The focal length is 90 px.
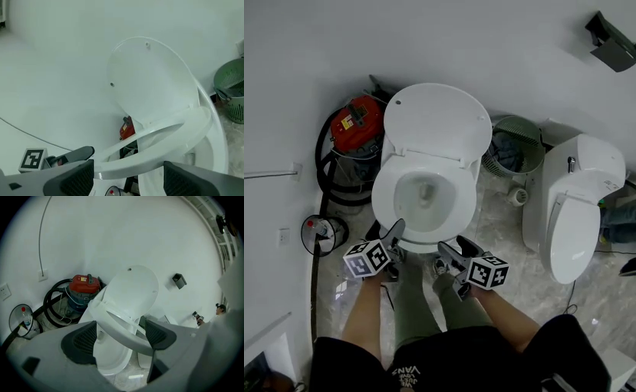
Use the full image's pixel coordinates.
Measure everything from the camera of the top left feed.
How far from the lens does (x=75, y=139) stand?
0.704 m

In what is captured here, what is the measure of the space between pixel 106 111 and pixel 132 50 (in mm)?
796

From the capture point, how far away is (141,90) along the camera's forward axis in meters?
0.435

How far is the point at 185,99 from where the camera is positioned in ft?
1.110

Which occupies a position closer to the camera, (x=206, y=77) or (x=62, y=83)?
(x=206, y=77)

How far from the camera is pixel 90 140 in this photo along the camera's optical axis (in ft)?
2.547

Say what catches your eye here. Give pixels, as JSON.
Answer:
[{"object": "seat", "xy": [173, 136]}]

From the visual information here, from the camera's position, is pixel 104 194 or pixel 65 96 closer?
pixel 104 194

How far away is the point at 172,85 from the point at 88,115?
2.622 feet

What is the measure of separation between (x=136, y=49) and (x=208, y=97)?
1.090ft

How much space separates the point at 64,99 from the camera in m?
0.824

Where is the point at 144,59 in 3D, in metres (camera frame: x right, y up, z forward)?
(0.087, 0.153, 0.360)

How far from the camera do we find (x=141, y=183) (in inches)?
11.60

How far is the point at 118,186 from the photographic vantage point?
2.098 feet

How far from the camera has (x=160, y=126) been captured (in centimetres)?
42.1

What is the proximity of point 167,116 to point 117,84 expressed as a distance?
29.9 centimetres

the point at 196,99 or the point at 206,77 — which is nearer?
the point at 196,99

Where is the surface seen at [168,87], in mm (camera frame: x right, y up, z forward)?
(188, 50, 360)
